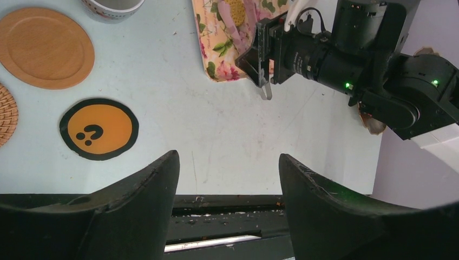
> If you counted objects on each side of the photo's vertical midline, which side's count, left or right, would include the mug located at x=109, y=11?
left
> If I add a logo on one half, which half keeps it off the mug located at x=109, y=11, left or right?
right
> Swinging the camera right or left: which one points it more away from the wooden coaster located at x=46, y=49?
right
